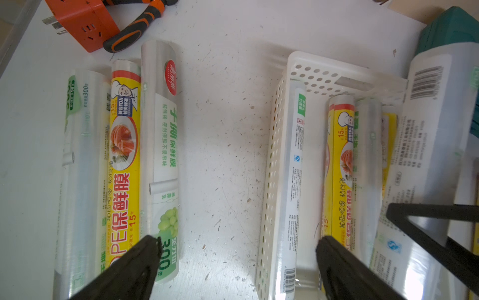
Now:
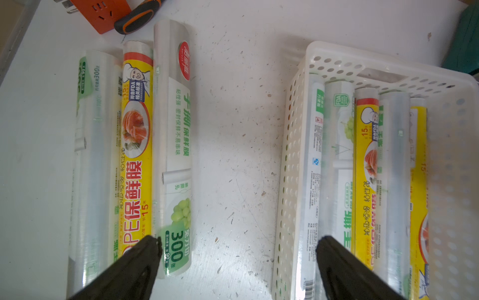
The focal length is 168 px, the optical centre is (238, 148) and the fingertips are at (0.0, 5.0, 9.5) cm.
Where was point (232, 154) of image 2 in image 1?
[218, 164]
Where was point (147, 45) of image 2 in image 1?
[135, 63]
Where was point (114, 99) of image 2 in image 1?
[102, 114]
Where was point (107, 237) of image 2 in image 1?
[94, 249]
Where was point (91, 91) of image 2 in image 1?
[80, 108]
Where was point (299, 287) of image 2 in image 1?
[279, 286]
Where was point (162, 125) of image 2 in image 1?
[149, 138]
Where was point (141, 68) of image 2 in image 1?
[129, 85]
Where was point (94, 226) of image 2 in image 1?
[81, 239]
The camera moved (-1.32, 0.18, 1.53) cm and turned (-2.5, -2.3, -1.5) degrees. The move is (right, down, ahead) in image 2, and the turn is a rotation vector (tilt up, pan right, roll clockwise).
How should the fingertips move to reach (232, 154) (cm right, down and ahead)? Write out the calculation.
In image 1: (218, 164)
Lens distortion: small
Corrected for the turn = (218, 164) rotated by (2.5, 2.3, 1.5) degrees = (225, 156)
Disparity in x = 225 − 232 = -7 px, too small to triangulate
Estimated depth ≈ 26.1 cm
Right of the camera = (x − centre x) × depth / focal length = (232 − 238) × 26.1 / 168 = -0.9 cm
Down from the camera = (y − centre y) × depth / focal length = (154 − 148) × 26.1 / 168 = 0.9 cm
Offset = (right, down, depth) − fingertips = (-0.9, 0.9, 26.1) − (0.0, 5.0, 9.5) = (-0.9, -4.1, 16.6) cm
Between the fingers? no
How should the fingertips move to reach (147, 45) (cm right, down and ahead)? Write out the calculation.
In image 1: (135, 63)
Lens distortion: small
Corrected for the turn = (135, 63) rotated by (2.5, 2.3, 1.5) degrees = (144, 53)
Disparity in y = 53 − 45 = 8 px, too small to triangulate
Estimated depth ≈ 22.7 cm
Right of the camera ≈ -12.4 cm
Down from the camera ≈ -13.1 cm
Offset = (right, down, depth) − fingertips = (-12.4, -13.1, 22.7) − (0.0, 5.0, 9.5) = (-12.4, -18.1, 13.2) cm
Between the fingers? no
